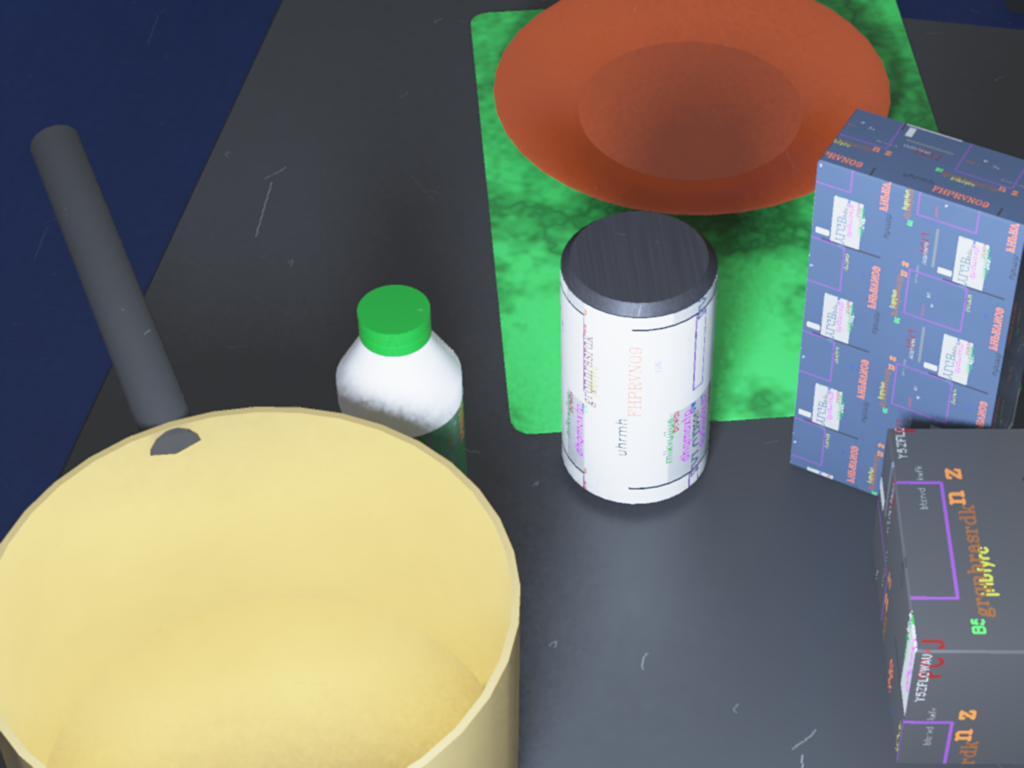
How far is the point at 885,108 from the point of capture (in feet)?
3.904

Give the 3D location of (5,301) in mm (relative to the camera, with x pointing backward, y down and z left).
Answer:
(-2050, -74, 453)

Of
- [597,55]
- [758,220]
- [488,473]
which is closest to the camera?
[488,473]

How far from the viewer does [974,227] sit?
0.895 meters

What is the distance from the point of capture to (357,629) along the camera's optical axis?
3.187 feet

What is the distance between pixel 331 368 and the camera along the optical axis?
109.0cm

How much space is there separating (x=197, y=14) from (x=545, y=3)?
1.123 meters

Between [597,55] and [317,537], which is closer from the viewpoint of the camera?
[317,537]

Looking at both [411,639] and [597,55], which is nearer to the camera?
[411,639]

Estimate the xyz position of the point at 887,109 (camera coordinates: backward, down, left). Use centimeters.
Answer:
(-118.9, -14.2, -19.5)

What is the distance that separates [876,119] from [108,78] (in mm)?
1470

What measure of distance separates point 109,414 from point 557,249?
23.8cm

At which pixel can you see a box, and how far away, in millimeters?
[907, 295], 936 millimeters

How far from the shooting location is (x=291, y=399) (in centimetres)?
107.6

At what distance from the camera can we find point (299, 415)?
90.9 cm

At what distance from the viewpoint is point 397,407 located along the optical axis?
3.105 ft

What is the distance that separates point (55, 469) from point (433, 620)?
100.5cm

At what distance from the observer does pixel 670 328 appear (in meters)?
0.944
